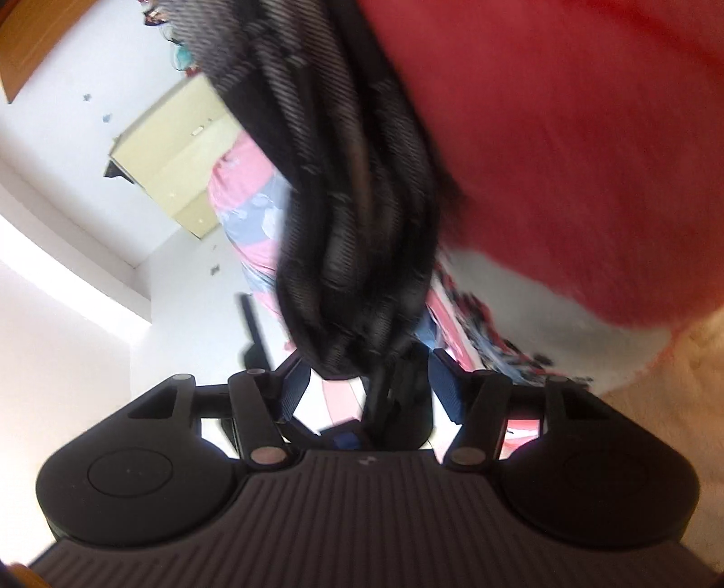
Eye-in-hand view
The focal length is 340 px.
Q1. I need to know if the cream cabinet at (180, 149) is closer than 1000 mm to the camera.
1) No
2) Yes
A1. 1

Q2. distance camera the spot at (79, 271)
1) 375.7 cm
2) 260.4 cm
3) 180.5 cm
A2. 3

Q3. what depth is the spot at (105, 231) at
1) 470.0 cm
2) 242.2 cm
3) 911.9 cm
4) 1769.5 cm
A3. 2

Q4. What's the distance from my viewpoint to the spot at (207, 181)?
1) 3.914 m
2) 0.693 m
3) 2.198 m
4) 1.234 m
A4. 3

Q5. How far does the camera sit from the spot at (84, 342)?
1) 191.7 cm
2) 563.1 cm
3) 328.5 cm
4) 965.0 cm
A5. 1

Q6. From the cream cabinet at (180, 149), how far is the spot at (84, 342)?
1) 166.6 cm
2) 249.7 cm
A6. 1

